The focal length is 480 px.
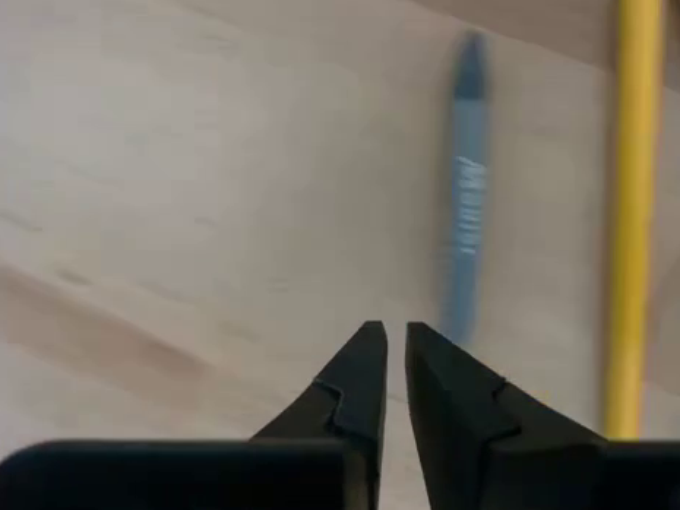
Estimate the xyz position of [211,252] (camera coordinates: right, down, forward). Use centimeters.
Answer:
(-3.6, -0.1, 13.4)

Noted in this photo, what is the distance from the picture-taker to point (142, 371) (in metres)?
0.149

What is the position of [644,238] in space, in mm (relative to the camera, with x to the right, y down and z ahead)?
(71, -4, 108)

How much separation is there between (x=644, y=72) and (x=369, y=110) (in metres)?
0.061

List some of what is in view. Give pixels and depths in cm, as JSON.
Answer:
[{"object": "grey crayon", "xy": [465, 225], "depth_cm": 11.8}]

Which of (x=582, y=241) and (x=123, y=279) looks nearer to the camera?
(x=582, y=241)

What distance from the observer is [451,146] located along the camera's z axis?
0.115 m

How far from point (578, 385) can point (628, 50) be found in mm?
82

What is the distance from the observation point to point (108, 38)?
125mm

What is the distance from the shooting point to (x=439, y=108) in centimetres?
11.3

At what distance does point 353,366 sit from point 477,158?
0.204 feet

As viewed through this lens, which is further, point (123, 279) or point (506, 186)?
point (123, 279)

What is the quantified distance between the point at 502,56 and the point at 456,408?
3.18 inches

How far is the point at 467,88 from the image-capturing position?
111 millimetres

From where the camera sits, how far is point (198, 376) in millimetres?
145

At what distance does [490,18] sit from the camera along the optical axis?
0.106 metres

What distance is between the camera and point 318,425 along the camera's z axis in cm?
6.1

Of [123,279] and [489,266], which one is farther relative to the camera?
[123,279]
